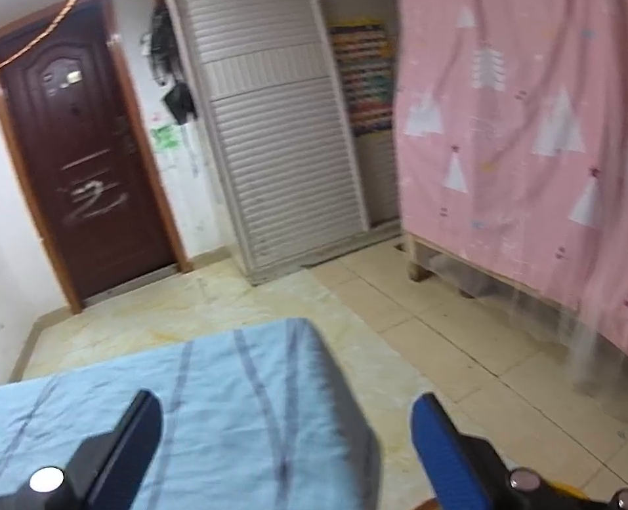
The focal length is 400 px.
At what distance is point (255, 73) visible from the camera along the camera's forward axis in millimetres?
1898

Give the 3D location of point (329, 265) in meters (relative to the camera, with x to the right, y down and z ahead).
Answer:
(0.088, 0.059, 2.262)

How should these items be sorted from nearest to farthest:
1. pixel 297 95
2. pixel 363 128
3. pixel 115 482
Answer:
pixel 115 482 → pixel 297 95 → pixel 363 128

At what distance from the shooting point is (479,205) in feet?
4.505

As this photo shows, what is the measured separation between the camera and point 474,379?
123.7 centimetres

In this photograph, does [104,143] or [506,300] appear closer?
[506,300]

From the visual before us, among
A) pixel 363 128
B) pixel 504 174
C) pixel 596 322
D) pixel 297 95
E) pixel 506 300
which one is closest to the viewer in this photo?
pixel 596 322

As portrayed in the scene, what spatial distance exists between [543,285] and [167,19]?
1983 millimetres

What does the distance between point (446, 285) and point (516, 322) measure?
499 mm

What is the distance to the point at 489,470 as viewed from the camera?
0.074m

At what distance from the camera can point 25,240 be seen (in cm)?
215.4

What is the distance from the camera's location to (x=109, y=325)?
2.132 meters

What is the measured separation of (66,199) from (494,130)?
8.016 ft

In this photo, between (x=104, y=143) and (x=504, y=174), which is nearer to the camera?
(x=504, y=174)

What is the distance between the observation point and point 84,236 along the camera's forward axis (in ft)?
7.808

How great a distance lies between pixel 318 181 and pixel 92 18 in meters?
1.875

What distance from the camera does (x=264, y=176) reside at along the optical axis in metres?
2.074

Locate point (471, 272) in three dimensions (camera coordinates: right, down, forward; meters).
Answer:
(0.666, 0.061, 1.619)

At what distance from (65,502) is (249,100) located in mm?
2065

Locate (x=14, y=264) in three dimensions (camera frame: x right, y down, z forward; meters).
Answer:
(-1.973, 0.007, 2.141)

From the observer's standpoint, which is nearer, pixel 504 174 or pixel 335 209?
pixel 504 174

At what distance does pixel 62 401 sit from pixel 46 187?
8.127ft

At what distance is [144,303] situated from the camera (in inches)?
90.90
